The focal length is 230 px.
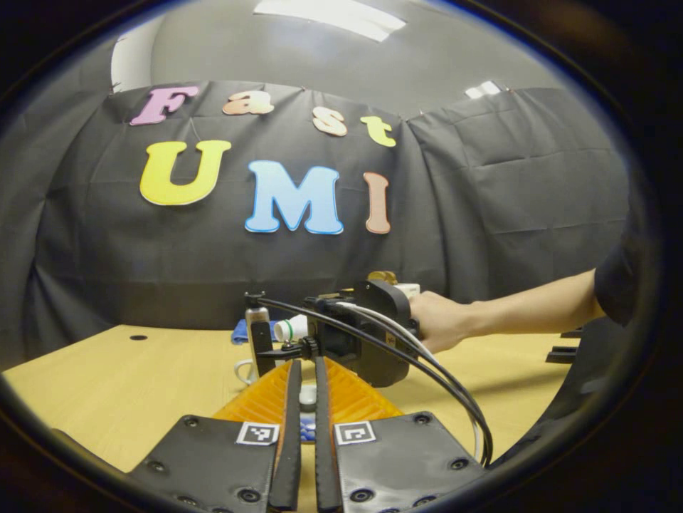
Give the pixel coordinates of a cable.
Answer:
(417,363)

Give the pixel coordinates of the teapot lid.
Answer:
(308,396)

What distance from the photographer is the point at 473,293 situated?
0.895 meters

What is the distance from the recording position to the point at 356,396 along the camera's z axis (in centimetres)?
9.1

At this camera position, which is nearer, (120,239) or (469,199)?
(120,239)

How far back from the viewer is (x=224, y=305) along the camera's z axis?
658 mm

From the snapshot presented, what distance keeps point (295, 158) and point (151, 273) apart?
0.738 m

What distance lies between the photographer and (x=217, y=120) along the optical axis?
27.73 inches

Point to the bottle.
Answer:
(291,328)

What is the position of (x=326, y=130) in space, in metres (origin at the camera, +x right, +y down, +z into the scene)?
(-0.043, -0.696, 0.948)

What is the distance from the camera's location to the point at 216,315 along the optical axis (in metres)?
0.646

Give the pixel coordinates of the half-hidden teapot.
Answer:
[242,371]

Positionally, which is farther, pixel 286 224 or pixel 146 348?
pixel 286 224

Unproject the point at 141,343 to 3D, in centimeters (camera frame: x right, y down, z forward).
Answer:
(-52.8, 27.0, 39.0)

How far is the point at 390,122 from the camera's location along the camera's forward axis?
1.205 m

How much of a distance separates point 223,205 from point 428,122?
1.326m

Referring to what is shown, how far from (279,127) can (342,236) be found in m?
0.622

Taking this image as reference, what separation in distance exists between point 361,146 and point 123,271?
119.8 centimetres

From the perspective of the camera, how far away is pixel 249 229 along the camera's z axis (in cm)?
71.7

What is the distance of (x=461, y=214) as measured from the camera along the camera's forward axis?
0.979 meters

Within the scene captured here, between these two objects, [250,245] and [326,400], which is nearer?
[326,400]

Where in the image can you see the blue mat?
(242, 332)
